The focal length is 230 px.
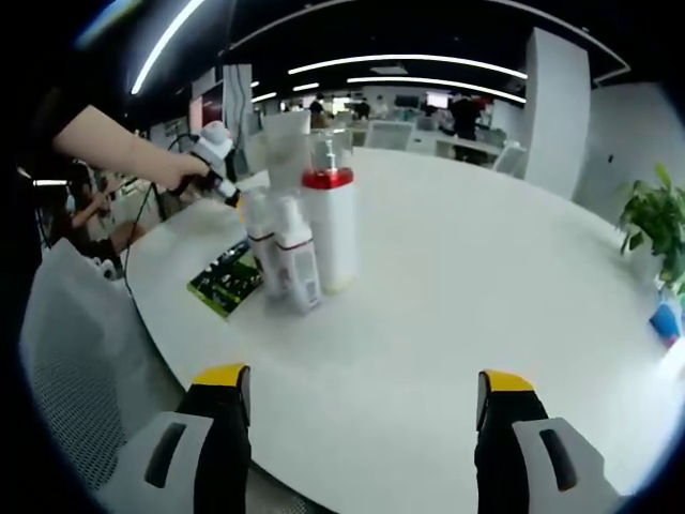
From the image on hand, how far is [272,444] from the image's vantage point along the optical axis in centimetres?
12.0

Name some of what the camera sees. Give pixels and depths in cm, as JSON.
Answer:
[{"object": "bottles", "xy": [300, 241], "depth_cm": 17.6}]

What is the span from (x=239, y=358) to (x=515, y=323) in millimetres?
292

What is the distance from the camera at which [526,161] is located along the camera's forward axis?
186.8cm

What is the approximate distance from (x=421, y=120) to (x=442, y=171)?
3142 mm

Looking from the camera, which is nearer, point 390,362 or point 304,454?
point 304,454

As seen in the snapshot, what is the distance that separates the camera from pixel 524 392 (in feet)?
0.218

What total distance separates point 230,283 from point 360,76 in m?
5.112

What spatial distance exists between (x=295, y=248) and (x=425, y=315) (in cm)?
14.4

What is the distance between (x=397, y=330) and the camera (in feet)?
0.689

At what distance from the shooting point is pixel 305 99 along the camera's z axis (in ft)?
12.313

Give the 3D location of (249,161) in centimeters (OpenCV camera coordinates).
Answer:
(-177.6, -176.1, 320.9)

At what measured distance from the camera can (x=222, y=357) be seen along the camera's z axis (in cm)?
17.9

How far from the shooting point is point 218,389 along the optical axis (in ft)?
0.248

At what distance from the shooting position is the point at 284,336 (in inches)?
7.99

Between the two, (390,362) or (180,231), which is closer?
(390,362)

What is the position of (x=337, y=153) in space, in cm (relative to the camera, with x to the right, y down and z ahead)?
(-1.5, -9.4, 17.2)

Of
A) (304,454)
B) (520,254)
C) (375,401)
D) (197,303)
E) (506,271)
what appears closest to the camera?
(304,454)
